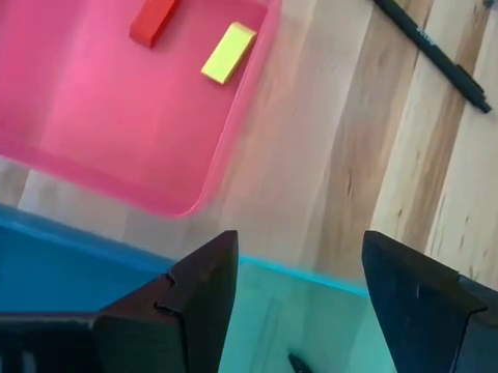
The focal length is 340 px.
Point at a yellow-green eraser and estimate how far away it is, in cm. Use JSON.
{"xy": [233, 46], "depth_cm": 25.8}
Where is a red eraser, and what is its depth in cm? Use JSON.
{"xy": [150, 25], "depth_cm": 26.2}
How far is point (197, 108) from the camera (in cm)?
26.4
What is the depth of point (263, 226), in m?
0.256
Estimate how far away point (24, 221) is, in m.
0.262
